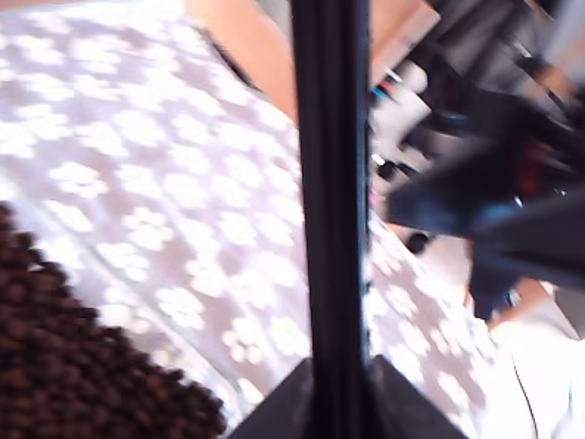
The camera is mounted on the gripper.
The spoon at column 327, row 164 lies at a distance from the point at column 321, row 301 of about 2.3 cm.
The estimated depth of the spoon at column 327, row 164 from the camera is 8.9 cm.
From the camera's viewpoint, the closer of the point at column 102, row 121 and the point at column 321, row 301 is the point at column 321, row 301.
